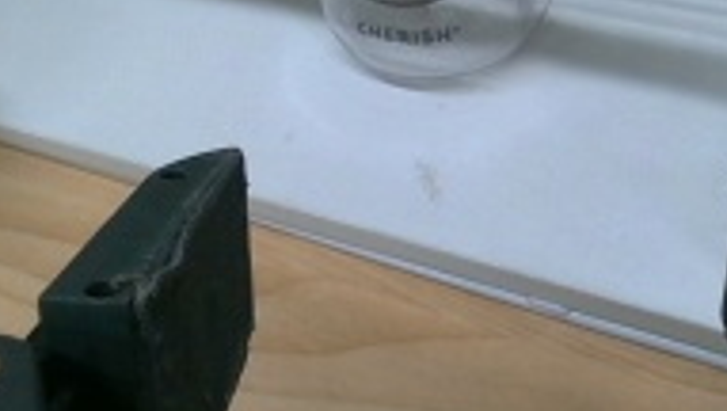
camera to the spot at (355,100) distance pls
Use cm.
About 25.2 centimeters from the camera.

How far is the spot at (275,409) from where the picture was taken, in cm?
Roughly 20.8 centimeters.

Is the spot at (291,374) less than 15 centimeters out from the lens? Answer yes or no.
No

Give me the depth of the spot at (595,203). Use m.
Maybe 0.211 meters.

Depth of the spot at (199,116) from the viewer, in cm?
Roughly 26.1 centimeters.

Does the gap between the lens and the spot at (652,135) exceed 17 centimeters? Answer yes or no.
Yes

